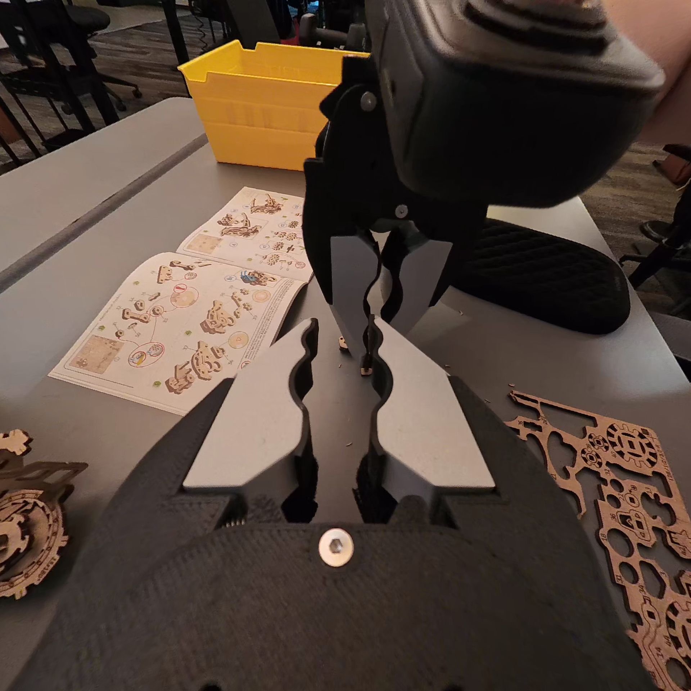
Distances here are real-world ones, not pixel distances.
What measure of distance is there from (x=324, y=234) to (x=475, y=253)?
0.690 feet

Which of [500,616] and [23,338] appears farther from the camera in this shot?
[23,338]

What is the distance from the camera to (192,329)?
22.6cm

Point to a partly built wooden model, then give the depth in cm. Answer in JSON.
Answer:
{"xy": [22, 516], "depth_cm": 13.5}

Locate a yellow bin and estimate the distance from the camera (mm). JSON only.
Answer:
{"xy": [261, 101], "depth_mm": 354}

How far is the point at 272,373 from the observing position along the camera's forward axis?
96 millimetres

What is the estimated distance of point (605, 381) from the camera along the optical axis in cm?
23.0

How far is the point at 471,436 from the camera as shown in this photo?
7.4 centimetres

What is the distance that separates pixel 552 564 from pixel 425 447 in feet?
0.097

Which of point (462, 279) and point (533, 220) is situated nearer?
point (462, 279)

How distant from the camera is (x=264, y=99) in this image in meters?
0.351

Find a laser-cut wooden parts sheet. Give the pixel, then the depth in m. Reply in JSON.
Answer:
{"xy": [617, 486], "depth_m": 0.182}

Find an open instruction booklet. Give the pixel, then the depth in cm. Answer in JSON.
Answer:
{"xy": [187, 317], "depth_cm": 23.0}

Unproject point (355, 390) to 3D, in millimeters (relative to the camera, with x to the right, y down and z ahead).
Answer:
(7, 33, 213)

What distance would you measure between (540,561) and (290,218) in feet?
1.187

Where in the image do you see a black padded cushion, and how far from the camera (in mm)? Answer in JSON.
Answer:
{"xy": [542, 276], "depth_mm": 275}

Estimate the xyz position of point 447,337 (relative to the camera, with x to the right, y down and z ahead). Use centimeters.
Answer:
(8.8, -0.7, 24.9)

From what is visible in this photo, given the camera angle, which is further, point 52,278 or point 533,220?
point 533,220

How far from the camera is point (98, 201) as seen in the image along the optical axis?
343 mm

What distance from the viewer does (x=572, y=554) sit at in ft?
0.172

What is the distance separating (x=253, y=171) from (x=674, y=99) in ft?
1.395

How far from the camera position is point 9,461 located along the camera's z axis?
5.67 inches
